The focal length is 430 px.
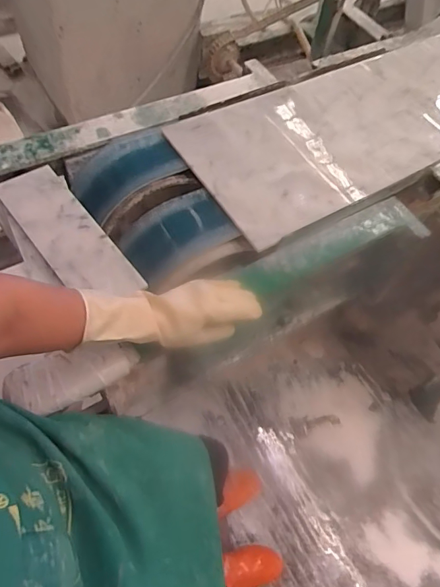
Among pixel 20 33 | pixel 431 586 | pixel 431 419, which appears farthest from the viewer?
pixel 20 33

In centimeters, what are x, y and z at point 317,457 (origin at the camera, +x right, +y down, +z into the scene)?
(29.5, 49.6, 128.2)

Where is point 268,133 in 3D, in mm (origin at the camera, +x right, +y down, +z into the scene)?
(89, -293, 801)

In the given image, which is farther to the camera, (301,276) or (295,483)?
(295,483)

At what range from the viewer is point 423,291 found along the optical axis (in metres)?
1.000

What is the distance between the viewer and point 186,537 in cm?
61.5

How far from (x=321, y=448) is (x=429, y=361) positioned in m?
0.415

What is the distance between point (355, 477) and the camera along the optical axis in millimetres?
1222

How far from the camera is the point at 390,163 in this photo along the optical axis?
79.6cm

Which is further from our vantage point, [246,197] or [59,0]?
[59,0]

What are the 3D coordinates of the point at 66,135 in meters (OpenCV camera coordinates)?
(-0.275, -0.283, 0.795)

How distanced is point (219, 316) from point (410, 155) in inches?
20.09

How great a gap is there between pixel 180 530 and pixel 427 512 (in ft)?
2.845

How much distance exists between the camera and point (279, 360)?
1.398m

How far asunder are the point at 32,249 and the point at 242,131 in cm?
42.1

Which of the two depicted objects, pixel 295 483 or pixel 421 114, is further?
pixel 295 483

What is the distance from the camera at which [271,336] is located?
2.750 ft

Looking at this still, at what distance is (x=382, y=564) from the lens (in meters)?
1.108

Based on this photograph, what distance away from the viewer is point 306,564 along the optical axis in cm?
111.7

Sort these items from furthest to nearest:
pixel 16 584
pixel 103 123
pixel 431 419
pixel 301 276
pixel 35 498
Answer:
pixel 431 419, pixel 103 123, pixel 301 276, pixel 35 498, pixel 16 584

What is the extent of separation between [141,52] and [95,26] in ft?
0.593

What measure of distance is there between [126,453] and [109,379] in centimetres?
9.8

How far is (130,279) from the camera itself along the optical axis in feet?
2.151
